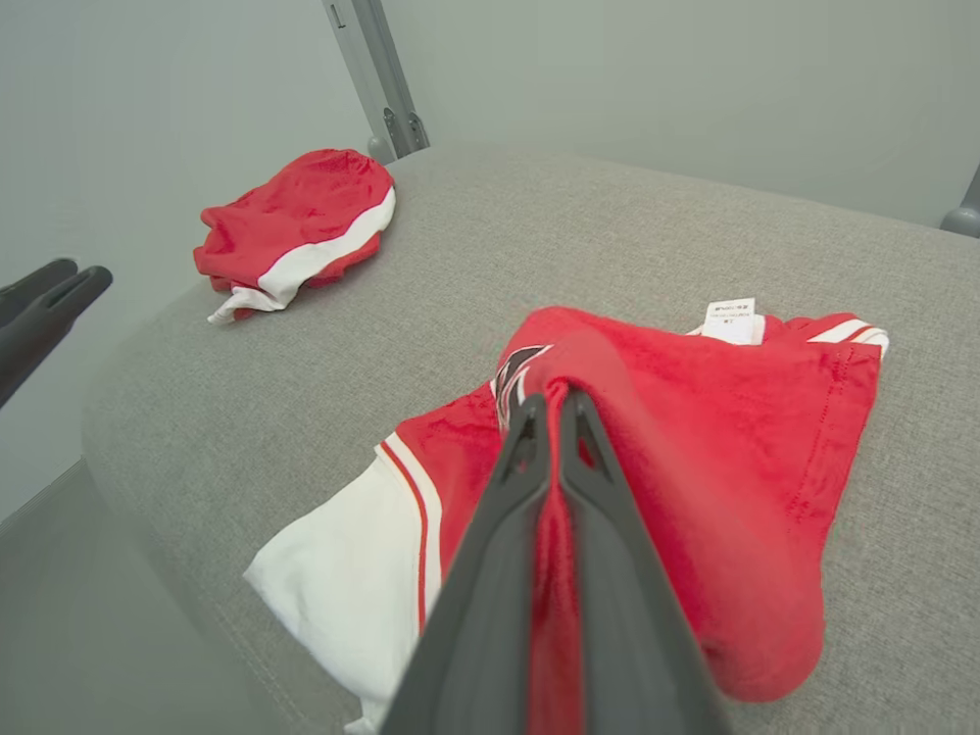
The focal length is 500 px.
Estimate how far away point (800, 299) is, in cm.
31.9
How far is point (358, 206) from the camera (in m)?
0.468
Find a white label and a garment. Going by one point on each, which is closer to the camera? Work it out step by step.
White label: pixel (730, 314), depth ≈ 28.4 cm
Garment: pixel (299, 228), depth ≈ 42.6 cm
Compare the depths: 28.4 < 42.6
Closer: white label
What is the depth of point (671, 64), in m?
0.671
